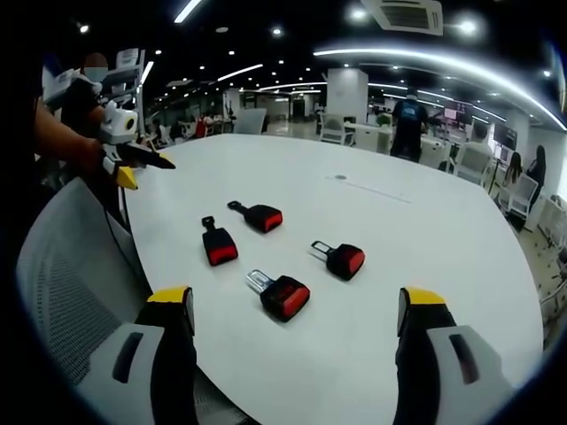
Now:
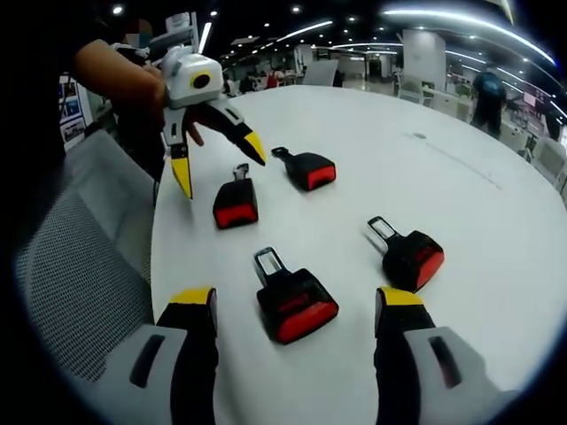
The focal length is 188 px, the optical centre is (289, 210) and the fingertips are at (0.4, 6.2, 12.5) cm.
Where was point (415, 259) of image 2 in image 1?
[345, 258]
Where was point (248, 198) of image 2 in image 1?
[229, 241]
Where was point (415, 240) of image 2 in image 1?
[343, 249]
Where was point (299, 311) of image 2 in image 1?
[288, 294]
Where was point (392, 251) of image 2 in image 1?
[330, 258]
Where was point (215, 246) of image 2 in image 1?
[214, 277]
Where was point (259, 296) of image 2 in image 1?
[261, 296]
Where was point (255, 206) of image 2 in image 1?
[235, 246]
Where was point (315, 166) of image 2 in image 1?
[268, 215]
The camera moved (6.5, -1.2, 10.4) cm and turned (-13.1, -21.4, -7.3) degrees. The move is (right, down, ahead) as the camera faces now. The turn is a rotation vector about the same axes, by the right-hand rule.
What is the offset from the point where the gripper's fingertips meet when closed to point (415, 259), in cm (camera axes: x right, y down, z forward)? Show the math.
Match in image 1: (345, 258)
Lens distortion: too large to triangulate
Depth ≈ 13.2 cm
Right of the camera ≈ 10.9 cm
Down from the camera ≈ 4.2 cm
Offset = (right, down, depth) − fingertips = (10.9, 4.2, 13.2) − (0.4, 6.2, 12.5) = (10.5, -2.0, 0.7) cm
Between the fingers? no
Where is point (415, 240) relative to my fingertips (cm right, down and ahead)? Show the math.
Match in image 1: (343, 249)
Lens distortion: too large to triangulate
Depth ≈ 14.8 cm
Right of the camera ≈ 12.0 cm
Down from the camera ≈ 2.8 cm
Offset = (right, down, depth) − fingertips = (12.0, 2.8, 14.8) − (0.4, 6.2, 12.5) = (11.6, -3.4, 2.3) cm
Between the fingers? no
